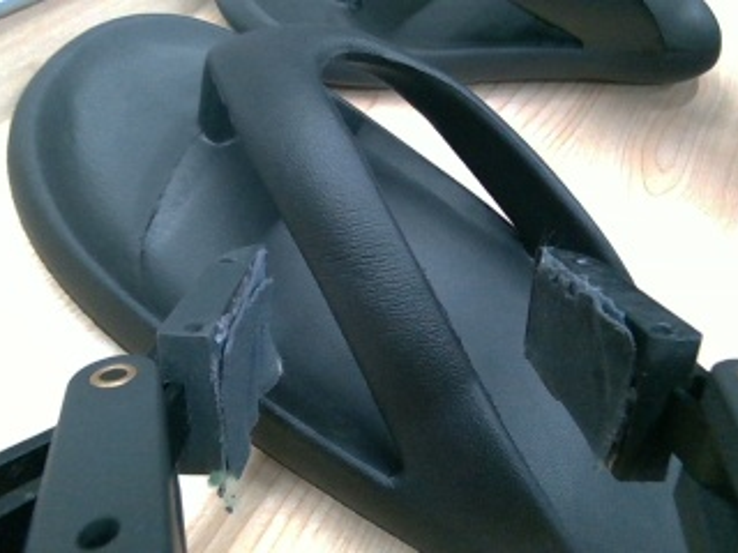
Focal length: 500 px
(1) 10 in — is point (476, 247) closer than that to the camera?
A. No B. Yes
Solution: B.
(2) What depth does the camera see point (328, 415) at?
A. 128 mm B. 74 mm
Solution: A.
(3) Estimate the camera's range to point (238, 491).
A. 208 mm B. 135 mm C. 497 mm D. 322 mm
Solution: B.
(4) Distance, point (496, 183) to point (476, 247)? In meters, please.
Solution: 0.022 m
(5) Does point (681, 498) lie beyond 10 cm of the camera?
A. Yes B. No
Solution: B.
